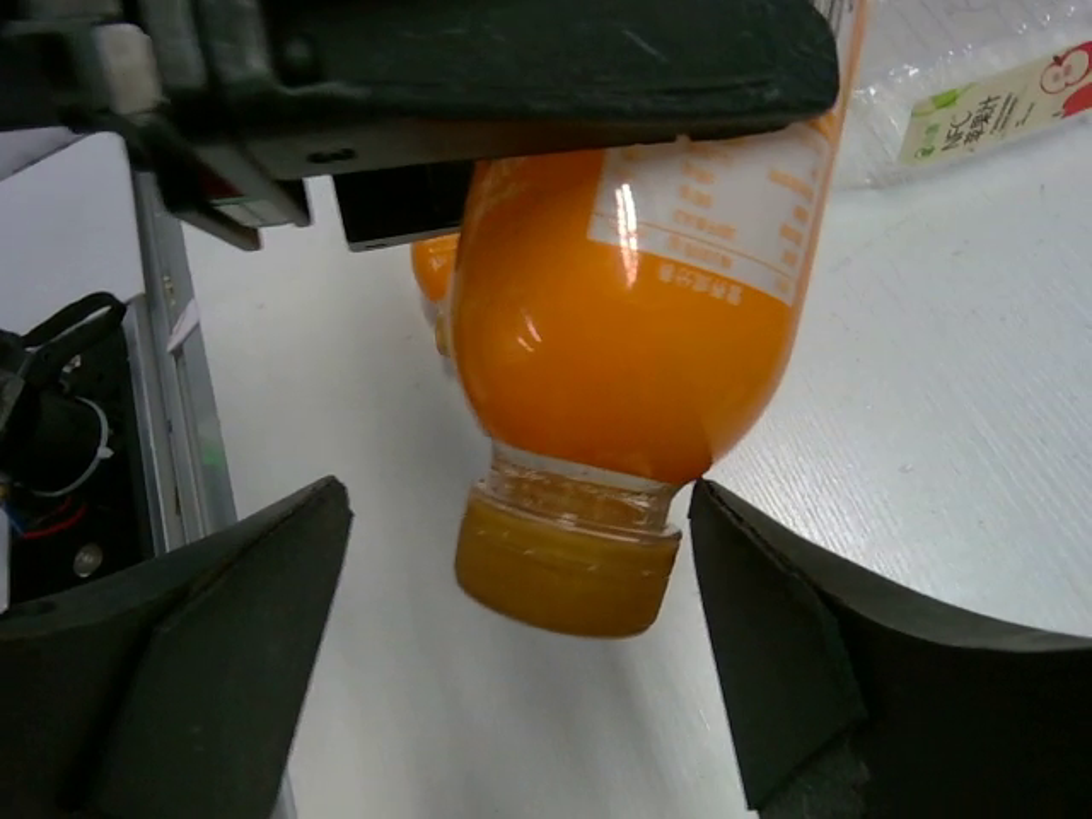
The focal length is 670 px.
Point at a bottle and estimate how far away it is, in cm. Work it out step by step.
Position in the image: (632, 282)
Edge pixels: (551, 630), (658, 145)
Span in the image = √((658 - 551)² + (630 - 145)²) = 497 px
Real span ≈ 7.8 cm
Distance = focal length × real span / span in the image = 670 × 7.8 / 497 = 10.5 cm
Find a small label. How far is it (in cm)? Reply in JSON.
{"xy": [1036, 94], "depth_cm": 33.1}
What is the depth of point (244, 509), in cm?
40.4
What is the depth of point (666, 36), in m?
0.09
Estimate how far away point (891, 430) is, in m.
0.33
